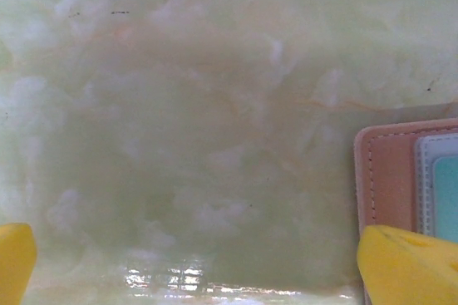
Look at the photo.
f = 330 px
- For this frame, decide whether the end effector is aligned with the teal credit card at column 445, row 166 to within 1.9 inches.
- No.
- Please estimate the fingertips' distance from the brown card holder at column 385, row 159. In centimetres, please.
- 6.1 centimetres.
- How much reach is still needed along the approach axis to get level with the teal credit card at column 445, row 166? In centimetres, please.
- 1.1 centimetres.
